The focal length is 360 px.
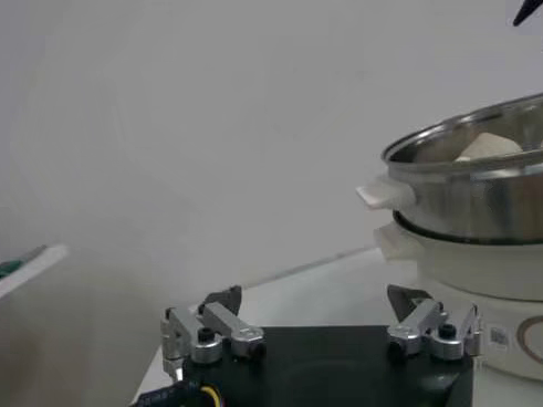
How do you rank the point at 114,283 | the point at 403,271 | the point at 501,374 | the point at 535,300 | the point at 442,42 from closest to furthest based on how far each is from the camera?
the point at 535,300
the point at 501,374
the point at 403,271
the point at 442,42
the point at 114,283

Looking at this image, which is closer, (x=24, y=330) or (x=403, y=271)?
(x=403, y=271)

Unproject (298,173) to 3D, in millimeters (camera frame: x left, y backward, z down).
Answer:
(-51, -685, -57)

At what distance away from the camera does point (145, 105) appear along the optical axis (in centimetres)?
66.9

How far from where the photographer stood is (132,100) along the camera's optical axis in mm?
668

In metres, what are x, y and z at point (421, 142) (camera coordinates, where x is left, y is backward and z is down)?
(-0.202, -0.474, -0.082)

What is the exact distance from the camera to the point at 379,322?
48.0cm

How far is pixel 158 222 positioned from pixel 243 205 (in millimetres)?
168

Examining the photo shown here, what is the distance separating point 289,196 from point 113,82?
374mm

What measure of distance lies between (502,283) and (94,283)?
71.6cm

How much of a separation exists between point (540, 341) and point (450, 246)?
0.350ft

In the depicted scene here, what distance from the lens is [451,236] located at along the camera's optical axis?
31.7 centimetres

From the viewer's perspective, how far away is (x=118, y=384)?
792 millimetres

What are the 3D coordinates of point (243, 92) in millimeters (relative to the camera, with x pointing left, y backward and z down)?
(48, -657, -199)

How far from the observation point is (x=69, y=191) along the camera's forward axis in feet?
2.323

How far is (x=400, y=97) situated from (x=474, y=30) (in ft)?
0.559

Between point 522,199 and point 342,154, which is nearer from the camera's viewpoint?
point 522,199

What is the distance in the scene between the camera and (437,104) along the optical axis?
64.7 cm

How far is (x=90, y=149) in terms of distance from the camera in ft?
2.264

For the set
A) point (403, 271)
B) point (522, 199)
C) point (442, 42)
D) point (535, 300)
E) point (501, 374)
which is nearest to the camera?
point (522, 199)

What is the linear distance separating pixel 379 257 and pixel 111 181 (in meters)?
0.521

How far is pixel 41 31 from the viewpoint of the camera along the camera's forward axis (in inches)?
25.58

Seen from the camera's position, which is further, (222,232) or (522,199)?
(222,232)
